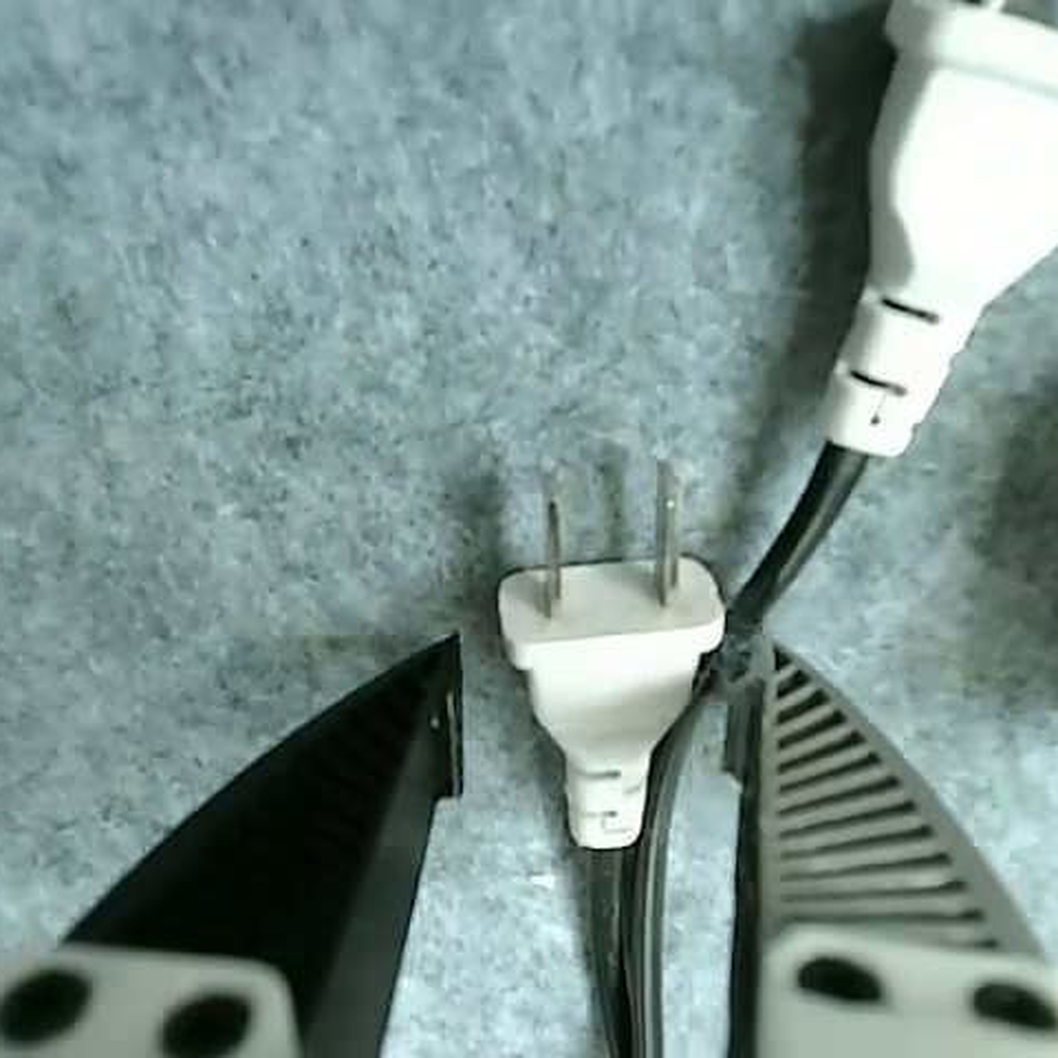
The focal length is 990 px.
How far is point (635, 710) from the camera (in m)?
0.115
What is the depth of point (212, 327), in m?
0.106
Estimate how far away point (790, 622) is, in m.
0.122
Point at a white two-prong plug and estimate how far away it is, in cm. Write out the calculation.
Position in the image: (607, 638)
Edges: (529, 686), (724, 617)
Size in the image = sqrt((724 - 529)**2 + (686 - 617)**2) = 207 px
True size ~ 2.3 cm
Depth = focal length * true size / size in the image = 990 * 2.3 / 207 = 11.0 cm
